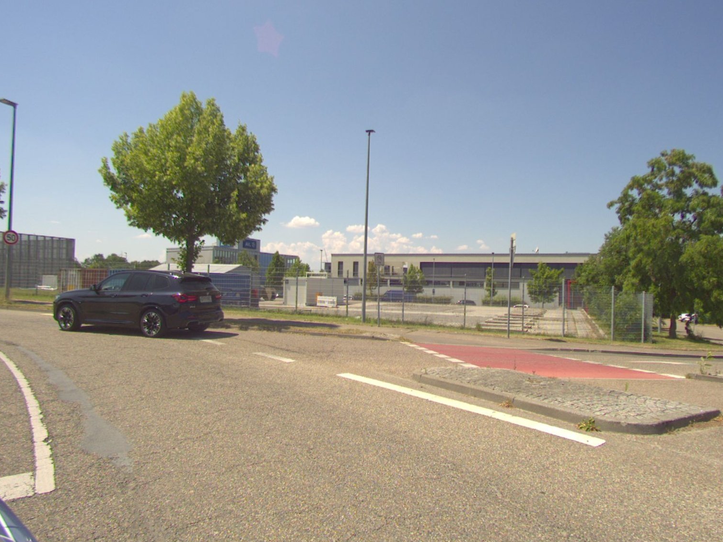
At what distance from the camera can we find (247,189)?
16.2 metres

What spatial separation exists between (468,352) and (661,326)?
1373cm

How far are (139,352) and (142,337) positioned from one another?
299cm

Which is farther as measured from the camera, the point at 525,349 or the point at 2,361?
the point at 525,349

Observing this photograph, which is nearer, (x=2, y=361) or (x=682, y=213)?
(x=2, y=361)

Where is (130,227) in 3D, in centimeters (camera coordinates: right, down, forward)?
(-831, -152, 1741)

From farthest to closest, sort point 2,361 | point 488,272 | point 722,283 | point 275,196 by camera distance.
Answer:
point 488,272 > point 722,283 > point 275,196 > point 2,361

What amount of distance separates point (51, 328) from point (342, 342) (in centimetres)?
848

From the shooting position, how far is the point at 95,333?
12880 mm

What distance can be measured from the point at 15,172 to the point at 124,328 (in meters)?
12.5

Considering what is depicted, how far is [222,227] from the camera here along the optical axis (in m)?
15.7

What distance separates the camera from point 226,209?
53.0ft

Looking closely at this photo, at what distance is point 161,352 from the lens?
32.7 feet

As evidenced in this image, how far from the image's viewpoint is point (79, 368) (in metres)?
8.07

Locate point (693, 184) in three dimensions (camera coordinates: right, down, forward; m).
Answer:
(16.29, -4.14, 23.08)

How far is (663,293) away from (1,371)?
24.7 meters

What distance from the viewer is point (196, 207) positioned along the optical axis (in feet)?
52.3

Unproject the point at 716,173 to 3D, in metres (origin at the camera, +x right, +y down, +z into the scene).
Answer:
(17.56, -4.71, 23.29)

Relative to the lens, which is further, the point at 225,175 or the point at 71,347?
the point at 225,175

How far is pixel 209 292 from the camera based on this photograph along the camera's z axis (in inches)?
463

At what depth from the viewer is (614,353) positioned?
1329cm

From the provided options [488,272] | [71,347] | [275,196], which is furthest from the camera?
[488,272]

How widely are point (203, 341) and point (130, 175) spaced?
7.34 meters
